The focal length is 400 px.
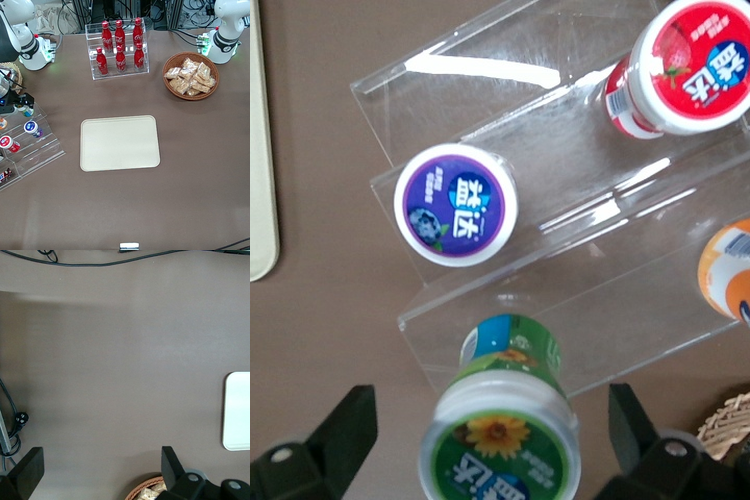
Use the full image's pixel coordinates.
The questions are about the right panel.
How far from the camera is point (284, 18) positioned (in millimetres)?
330

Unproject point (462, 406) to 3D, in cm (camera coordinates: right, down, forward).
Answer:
(-1.2, 5.1, 13.0)

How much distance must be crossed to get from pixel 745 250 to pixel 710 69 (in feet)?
0.25

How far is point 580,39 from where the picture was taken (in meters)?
0.31

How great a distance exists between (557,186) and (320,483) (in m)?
0.28

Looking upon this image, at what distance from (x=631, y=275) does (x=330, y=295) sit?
280mm

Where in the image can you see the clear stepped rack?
(600,282)

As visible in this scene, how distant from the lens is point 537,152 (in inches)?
12.95

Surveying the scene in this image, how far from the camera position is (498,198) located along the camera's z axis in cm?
17.6

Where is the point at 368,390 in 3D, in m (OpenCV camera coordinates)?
(-0.044, 0.048, 0.137)

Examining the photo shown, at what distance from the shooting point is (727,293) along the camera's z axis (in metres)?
0.17

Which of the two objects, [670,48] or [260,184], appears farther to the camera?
[260,184]

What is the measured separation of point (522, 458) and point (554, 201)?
0.23m

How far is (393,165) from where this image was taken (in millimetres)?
345

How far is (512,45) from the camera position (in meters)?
0.32

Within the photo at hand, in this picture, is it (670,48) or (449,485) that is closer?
(449,485)

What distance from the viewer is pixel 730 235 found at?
181 millimetres

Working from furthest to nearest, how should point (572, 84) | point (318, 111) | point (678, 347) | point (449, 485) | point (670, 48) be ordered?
1. point (318, 111)
2. point (572, 84)
3. point (678, 347)
4. point (670, 48)
5. point (449, 485)
